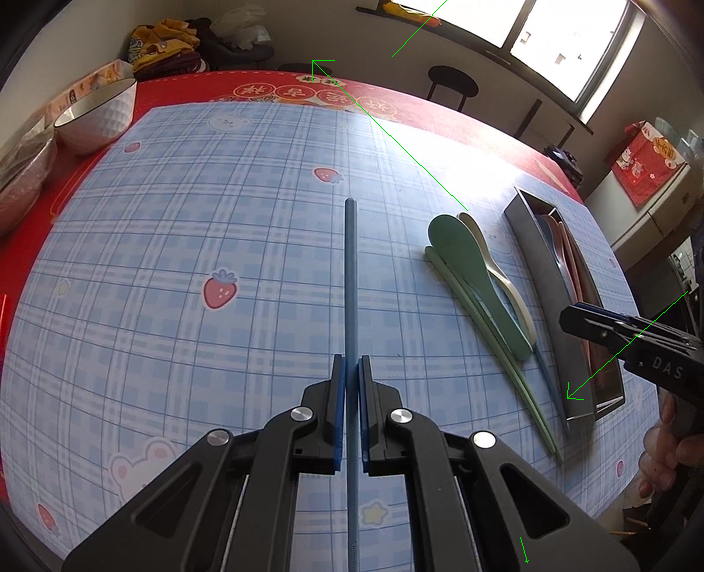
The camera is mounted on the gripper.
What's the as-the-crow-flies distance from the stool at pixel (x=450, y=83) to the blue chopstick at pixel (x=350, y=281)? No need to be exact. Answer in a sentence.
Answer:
The actual distance between the stool at pixel (x=450, y=83) and the blue chopstick at pixel (x=350, y=281) is close to 128 centimetres.
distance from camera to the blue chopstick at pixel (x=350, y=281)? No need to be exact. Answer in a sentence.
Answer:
Along the camera's viewing axis, the blue chopstick at pixel (x=350, y=281) is 14 centimetres out.
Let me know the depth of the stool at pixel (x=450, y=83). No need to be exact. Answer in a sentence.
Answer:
By my estimate, the stool at pixel (x=450, y=83) is 89 centimetres from the camera.
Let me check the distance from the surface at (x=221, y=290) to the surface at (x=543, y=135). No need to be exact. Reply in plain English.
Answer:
Straight-line distance, the surface at (x=221, y=290) to the surface at (x=543, y=135): 181 centimetres.
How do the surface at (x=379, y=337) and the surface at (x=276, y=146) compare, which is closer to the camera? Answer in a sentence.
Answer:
Between the surface at (x=276, y=146) and the surface at (x=379, y=337), the nearer to the camera turns out to be the surface at (x=379, y=337).
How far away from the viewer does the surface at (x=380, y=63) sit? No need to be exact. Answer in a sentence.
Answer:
The distance from the camera to the surface at (x=380, y=63) is 88 centimetres.
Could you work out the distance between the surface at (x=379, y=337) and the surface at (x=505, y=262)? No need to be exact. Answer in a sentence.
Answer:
The direct distance between the surface at (x=379, y=337) and the surface at (x=505, y=262) works out to 18 centimetres.
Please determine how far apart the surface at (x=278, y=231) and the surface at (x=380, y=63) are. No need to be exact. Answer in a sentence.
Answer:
The segment joining the surface at (x=278, y=231) and the surface at (x=380, y=63) has a length of 120 centimetres.
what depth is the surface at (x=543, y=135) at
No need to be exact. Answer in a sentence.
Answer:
Looking through the camera, the surface at (x=543, y=135) is about 110 centimetres away.
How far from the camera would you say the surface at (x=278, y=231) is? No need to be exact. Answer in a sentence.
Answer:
Seen from the camera, the surface at (x=278, y=231) lies at a depth of 21 centimetres.
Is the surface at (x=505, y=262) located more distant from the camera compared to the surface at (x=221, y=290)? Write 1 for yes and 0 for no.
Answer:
1
